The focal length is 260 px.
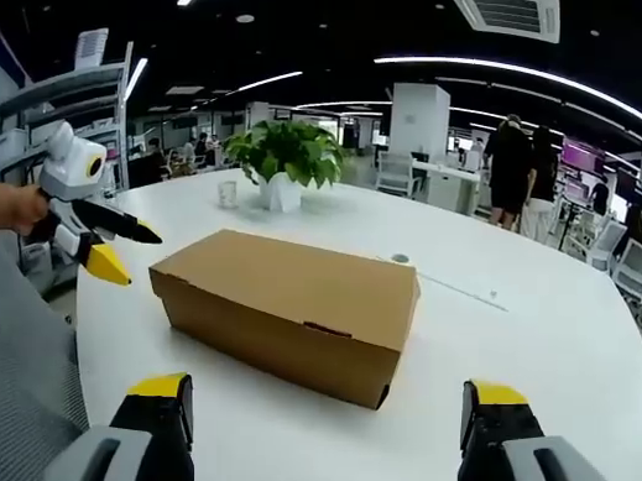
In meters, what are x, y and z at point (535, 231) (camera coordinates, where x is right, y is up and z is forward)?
(2.144, 0.134, 1.984)

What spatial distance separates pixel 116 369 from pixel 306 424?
0.241m

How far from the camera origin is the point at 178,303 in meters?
0.277

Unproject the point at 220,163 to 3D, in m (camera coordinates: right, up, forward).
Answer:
(-2.258, 1.760, 5.442)

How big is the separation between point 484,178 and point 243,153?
9.126 feet

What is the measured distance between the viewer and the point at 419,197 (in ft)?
10.862

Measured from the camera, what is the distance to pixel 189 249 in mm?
328

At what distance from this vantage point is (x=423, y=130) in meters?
4.854

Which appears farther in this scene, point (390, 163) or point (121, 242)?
point (390, 163)

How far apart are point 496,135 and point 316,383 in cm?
282.6

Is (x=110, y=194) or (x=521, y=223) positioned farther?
(x=521, y=223)

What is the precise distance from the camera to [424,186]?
3.293 m

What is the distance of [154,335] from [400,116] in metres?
5.830

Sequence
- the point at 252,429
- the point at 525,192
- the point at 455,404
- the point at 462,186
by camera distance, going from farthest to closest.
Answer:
the point at 462,186 > the point at 525,192 > the point at 455,404 > the point at 252,429

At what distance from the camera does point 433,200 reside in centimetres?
299.2

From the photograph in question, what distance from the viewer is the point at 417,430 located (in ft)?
0.619

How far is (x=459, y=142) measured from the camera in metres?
5.543

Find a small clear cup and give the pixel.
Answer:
[228, 192]
